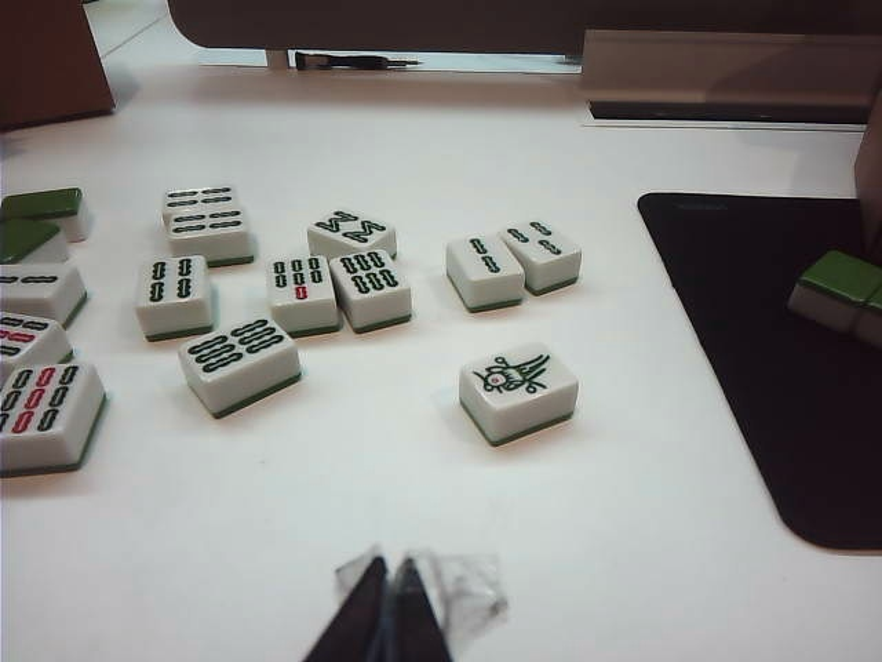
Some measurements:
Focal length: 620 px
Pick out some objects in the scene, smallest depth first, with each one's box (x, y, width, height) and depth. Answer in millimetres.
- white mahjong tile: [0, 363, 105, 114], 249 mm
- white mahjong tile: [459, 342, 120, 103], 263 mm
- white mahjong tile: [179, 319, 121, 99], 272 mm
- white mahjong tile: [0, 312, 73, 73], 284 mm
- black mouse pad: [638, 193, 244, 357], 293 mm
- white mahjong tile: [135, 255, 77, 86], 314 mm
- white mahjong tile: [0, 263, 87, 62], 317 mm
- white mahjong tile: [329, 250, 83, 82], 318 mm
- white mahjong tile: [266, 255, 74, 82], 319 mm
- white mahjong tile: [445, 236, 80, 76], 338 mm
- white mahjong tile: [500, 221, 82, 74], 348 mm
- white mahjong tile: [0, 218, 69, 45], 355 mm
- white mahjong tile: [167, 207, 87, 61], 365 mm
- white mahjong tile: [307, 210, 90, 49], 366 mm
- white mahjong tile: [0, 188, 91, 53], 386 mm
- white mahjong tile: [161, 185, 77, 43], 397 mm
- brown box: [0, 0, 114, 130], 530 mm
- black screwdriver: [295, 51, 125, 19], 688 mm

